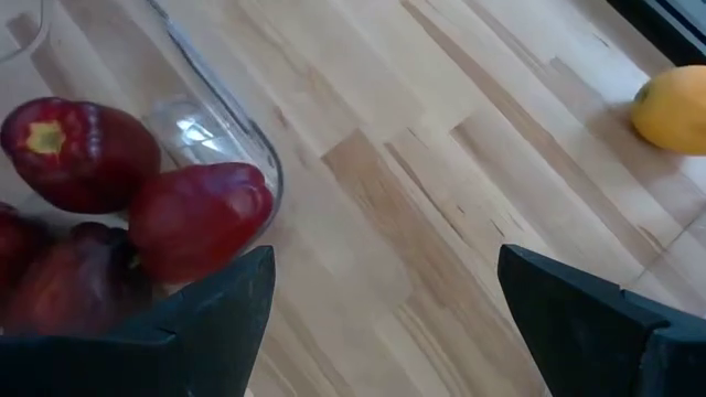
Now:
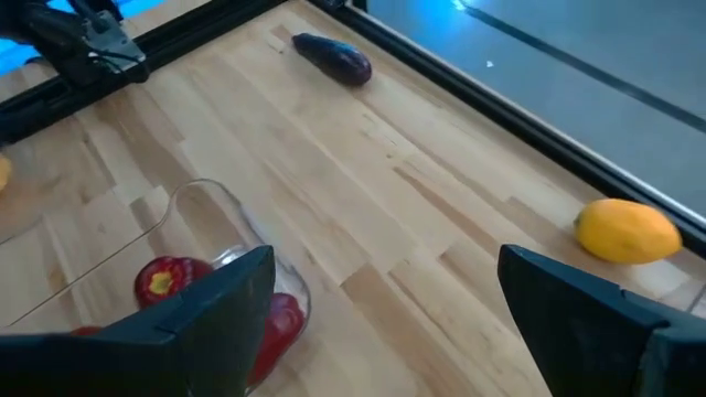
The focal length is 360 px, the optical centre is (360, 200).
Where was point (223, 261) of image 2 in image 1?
[161, 119]
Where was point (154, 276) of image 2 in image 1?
[34, 126]
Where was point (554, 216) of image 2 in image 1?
[606, 87]
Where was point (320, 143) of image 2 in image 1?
out of view
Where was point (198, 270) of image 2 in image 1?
[110, 122]
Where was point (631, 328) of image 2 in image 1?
on the gripper
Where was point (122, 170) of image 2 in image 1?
out of view
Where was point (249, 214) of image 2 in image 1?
[194, 51]
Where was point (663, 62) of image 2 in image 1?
out of view
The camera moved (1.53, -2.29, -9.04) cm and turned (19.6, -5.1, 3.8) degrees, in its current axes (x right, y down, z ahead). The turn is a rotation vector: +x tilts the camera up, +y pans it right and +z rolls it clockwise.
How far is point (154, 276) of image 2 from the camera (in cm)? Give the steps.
In image 1: (34, 126)
Lens distortion: small
Corrected for the turn = (34, 126) rotated by (-19.6, 5.1, -3.8) degrees = (88, 271)
Disparity in x = 88 - 154 = -66 px
Pixels from centre = 88 - 360 = -272 px
Depth = (focal length * move right - pixels from centre * move ahead) / disparity = (360 * 1.53 - (-272) * (-9.04)) / (-66) = (550.8 - 2458.88) / (-66) = -1908.08 / (-66) = 28.9 cm
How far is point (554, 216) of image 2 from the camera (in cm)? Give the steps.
In image 1: (606, 87)
Lens distortion: small
Corrected for the turn = (606, 87) rotated by (-19.6, 5.1, -3.8) degrees = (636, 194)
Disparity in x = 636 - 554 = 82 px
Pixels from centre = 636 - 360 = 276 px
Depth = (focal length * move right - pixels from centre * move ahead) / disparity = (360 * 1.53 - 276 * (-9.04)) / 82 = (550.8 - (-2495.04)) / 82 = 3045.84 / 82 = 37.1 cm
